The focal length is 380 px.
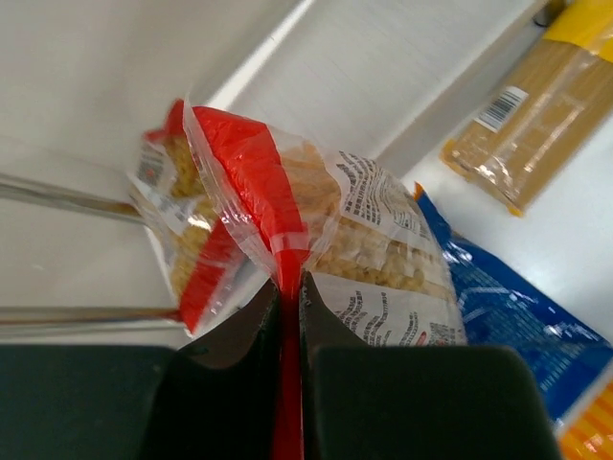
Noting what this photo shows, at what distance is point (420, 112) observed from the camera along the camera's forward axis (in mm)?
317

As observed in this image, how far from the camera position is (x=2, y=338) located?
10.57 inches

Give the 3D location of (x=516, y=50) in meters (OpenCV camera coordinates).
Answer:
(0.195, -0.170, 0.345)

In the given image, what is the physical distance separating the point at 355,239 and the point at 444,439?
0.467ft

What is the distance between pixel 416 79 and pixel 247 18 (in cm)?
33.0

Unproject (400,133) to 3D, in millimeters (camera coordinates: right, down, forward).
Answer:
(81, -86, 324)

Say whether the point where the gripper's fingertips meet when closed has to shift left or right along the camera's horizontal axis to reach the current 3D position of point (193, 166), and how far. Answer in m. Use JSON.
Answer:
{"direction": "left", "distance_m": 0.113}

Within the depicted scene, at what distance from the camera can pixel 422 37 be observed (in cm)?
32.6

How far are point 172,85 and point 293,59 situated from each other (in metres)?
0.255

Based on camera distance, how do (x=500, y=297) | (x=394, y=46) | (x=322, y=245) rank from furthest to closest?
(x=394, y=46) → (x=500, y=297) → (x=322, y=245)

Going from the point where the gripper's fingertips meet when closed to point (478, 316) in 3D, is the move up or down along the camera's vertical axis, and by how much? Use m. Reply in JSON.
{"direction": "down", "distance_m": 0.049}

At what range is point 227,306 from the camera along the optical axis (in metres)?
0.398

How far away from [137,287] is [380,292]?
476mm

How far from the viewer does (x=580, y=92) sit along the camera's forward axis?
0.290m

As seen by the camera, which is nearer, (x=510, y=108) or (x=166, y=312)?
(x=510, y=108)

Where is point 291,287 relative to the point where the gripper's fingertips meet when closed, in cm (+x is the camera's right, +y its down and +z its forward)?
(0.1, 0.1, -2.7)

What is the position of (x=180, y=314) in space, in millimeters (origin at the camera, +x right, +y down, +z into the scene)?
(-134, 87, 400)

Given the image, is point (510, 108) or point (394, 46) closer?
point (510, 108)

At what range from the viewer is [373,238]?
0.180 m

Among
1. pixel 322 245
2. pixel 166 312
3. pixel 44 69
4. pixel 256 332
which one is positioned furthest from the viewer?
pixel 44 69

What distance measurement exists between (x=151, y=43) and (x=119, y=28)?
4.4 cm

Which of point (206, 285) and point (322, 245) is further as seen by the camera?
point (206, 285)

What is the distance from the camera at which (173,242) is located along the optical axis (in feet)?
1.165

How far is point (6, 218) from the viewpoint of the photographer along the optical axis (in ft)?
1.450

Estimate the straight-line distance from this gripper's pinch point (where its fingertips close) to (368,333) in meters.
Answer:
0.044

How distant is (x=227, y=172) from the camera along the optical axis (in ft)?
0.477

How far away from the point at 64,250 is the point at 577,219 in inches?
22.65
